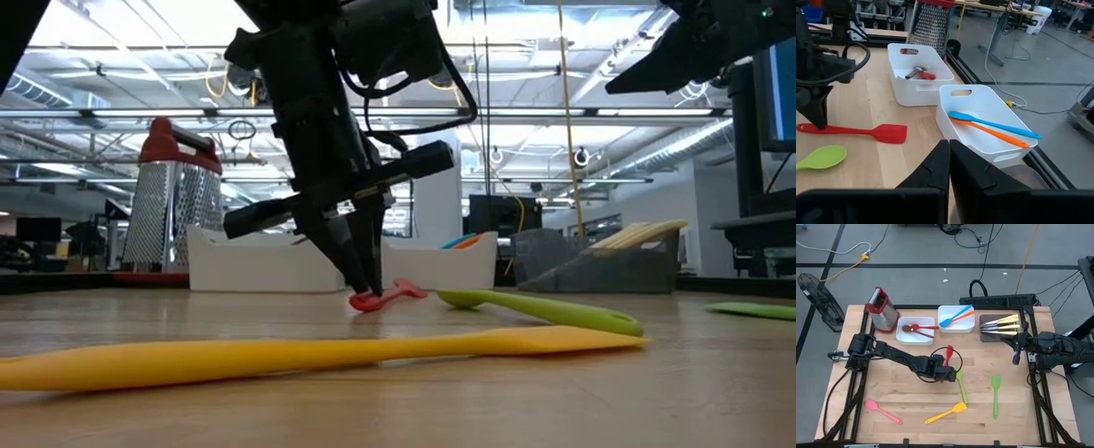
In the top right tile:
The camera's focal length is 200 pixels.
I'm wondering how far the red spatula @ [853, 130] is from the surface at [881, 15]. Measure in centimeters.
194.4 cm
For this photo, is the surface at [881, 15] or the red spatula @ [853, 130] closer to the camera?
the red spatula @ [853, 130]
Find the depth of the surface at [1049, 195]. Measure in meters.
0.036 m
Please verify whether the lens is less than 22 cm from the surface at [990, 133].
no
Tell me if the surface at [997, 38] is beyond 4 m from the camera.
no
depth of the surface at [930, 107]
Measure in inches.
20.2 in
